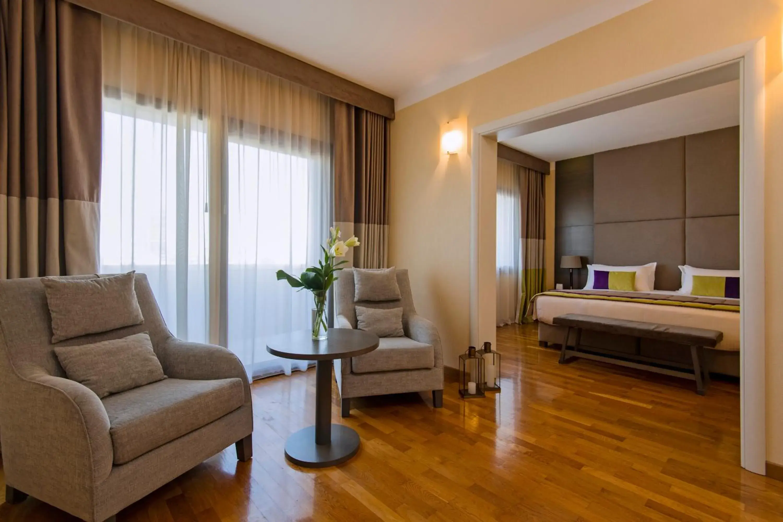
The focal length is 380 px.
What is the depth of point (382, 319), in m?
3.06
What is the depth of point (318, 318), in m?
2.21
